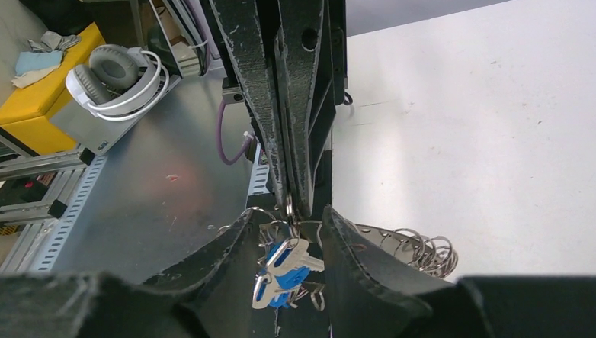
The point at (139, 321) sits 3.8 cm from the camera.
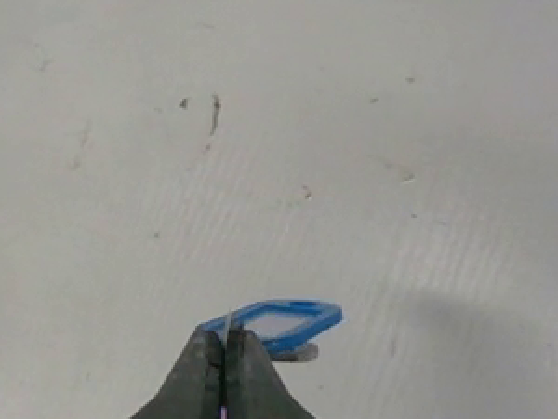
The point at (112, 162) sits 37.2 cm from the camera.
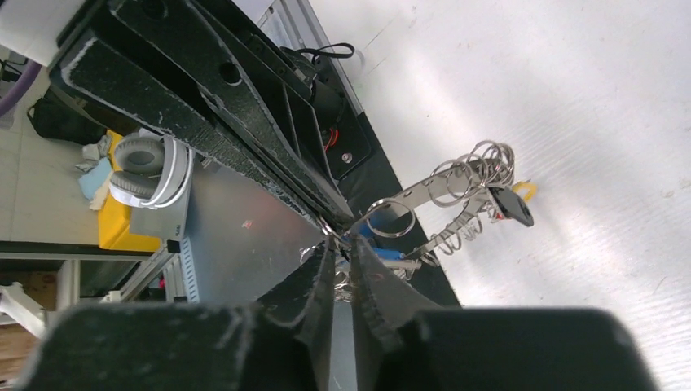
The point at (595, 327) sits 3.2 cm from the camera.
